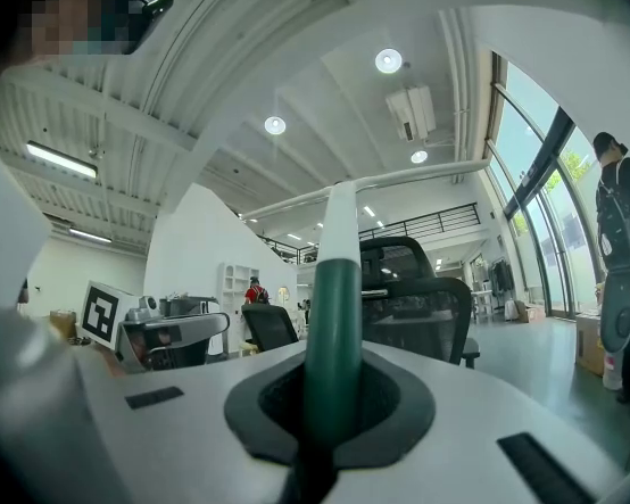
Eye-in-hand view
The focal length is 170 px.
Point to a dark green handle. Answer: x=334, y=300
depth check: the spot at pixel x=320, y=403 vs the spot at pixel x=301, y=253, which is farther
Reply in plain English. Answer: The spot at pixel x=301, y=253 is more distant.
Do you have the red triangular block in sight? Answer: no
